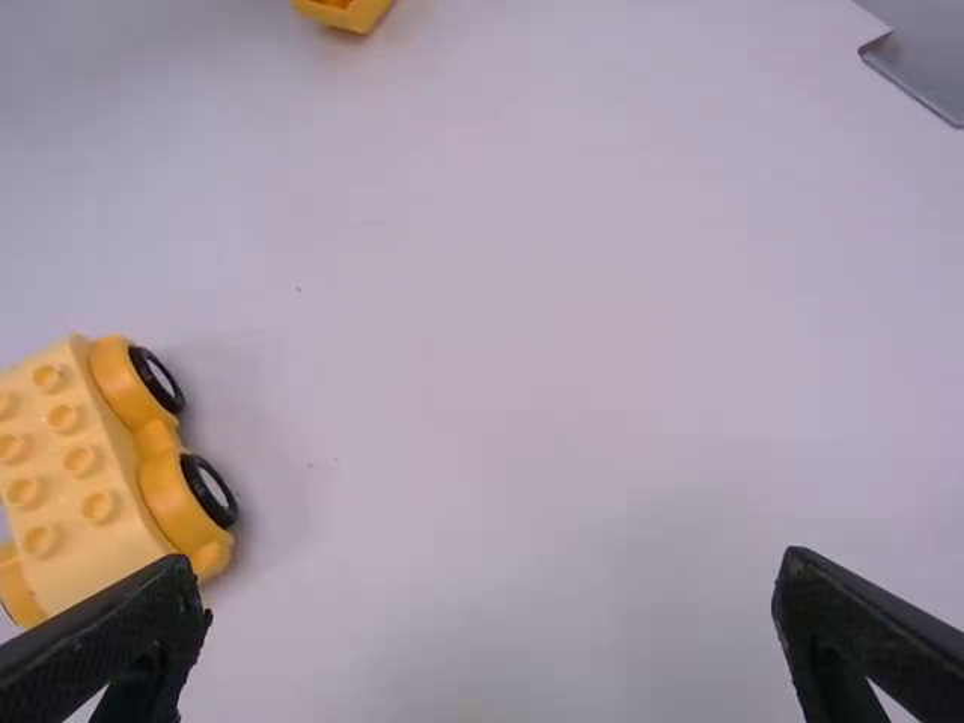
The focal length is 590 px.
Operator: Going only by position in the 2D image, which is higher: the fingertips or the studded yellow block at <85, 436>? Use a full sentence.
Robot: In the 2D image, the studded yellow block at <85, 436> appears higher than the fingertips.
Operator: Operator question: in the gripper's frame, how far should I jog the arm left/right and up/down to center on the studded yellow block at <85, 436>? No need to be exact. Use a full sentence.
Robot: Aligning the claw with the studded yellow block at <85, 436> in the gripper's own frame takes 0.12 m left and 0.02 m down.
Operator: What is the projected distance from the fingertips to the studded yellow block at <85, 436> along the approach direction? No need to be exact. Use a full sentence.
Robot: Along the gripper's pointing direction, the studded yellow block at <85, 436> lies ahead of the fingertips by 0.08 m.
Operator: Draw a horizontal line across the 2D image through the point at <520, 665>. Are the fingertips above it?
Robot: Yes.
